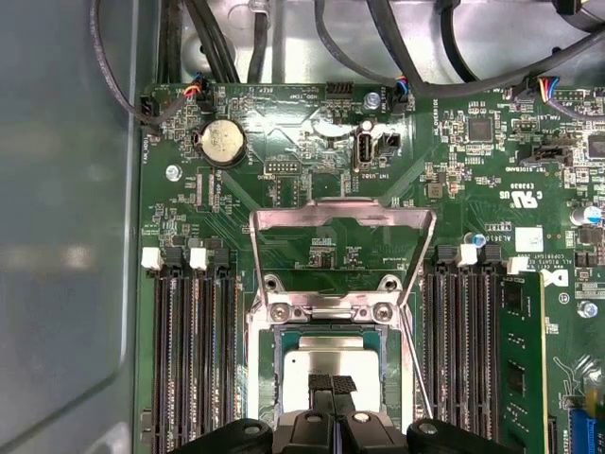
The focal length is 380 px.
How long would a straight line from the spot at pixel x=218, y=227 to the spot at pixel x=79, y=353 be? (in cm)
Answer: 7.5 cm
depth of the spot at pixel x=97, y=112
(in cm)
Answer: I'd say 14.5 cm.
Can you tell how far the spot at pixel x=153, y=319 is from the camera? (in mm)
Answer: Roughly 171 mm from the viewpoint.
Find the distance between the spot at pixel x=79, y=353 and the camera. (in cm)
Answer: About 13.5 cm.
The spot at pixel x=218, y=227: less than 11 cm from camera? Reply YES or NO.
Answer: NO
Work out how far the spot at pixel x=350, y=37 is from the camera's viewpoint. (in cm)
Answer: That's 19.7 cm.
